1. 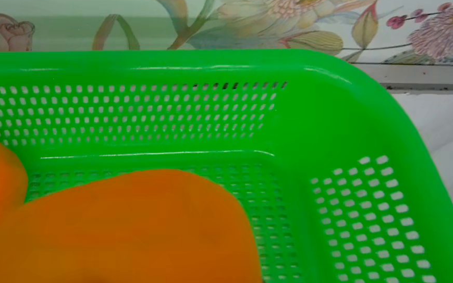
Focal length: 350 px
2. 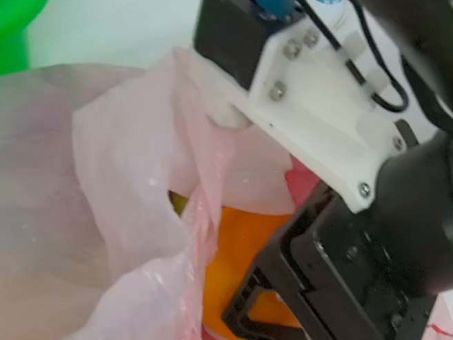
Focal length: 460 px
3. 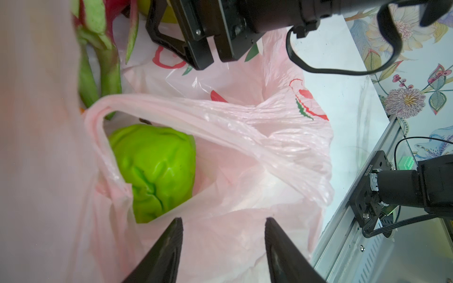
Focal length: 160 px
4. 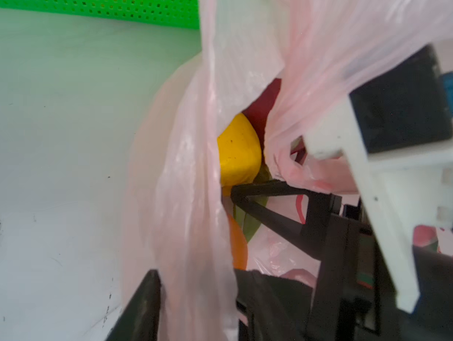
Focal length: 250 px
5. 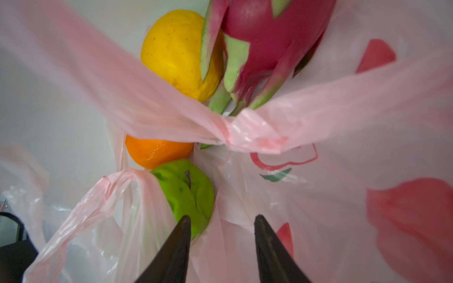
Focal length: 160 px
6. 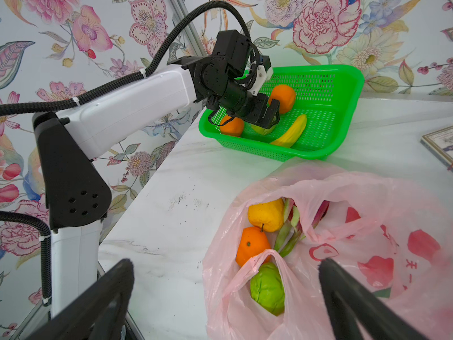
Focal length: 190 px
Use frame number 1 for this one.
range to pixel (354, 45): 41.5 centimeters
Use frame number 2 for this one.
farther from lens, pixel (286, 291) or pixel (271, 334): pixel (271, 334)
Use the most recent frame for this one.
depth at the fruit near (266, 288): 30.8 centimeters
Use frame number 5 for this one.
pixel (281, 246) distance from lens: 6.8 centimeters
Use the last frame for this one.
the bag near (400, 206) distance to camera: 24.2 centimeters
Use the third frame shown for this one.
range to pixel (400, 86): 47.4 centimeters
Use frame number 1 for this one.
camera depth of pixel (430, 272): 25.0 centimeters
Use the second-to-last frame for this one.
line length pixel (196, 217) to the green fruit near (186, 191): 2.2 centimeters
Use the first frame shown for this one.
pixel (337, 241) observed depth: 30.0 centimeters
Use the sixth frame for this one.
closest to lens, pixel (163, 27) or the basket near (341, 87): the basket near (341, 87)
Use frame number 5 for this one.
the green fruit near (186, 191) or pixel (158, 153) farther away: pixel (158, 153)
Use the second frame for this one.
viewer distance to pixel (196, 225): 20.4 centimeters
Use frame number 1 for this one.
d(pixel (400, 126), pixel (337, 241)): 9.0 centimeters
